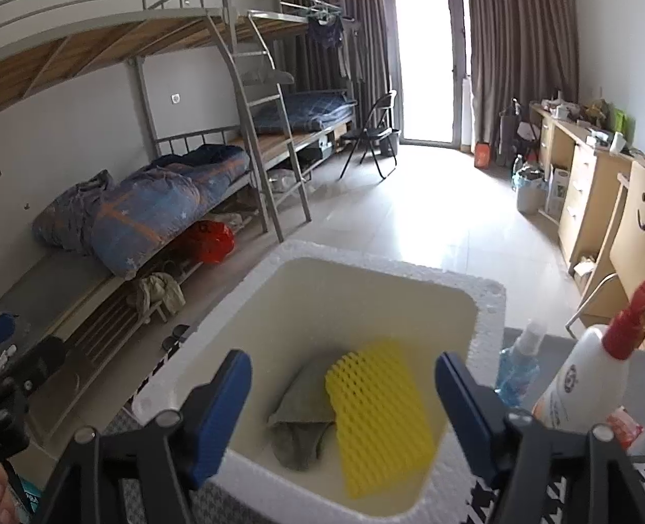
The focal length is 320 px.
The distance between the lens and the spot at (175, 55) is 2.03 metres.
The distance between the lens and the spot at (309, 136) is 2.53 metres.
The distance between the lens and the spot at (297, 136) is 2.57 metres.
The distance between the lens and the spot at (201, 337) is 0.18 metres.
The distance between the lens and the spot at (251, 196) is 2.22 metres.
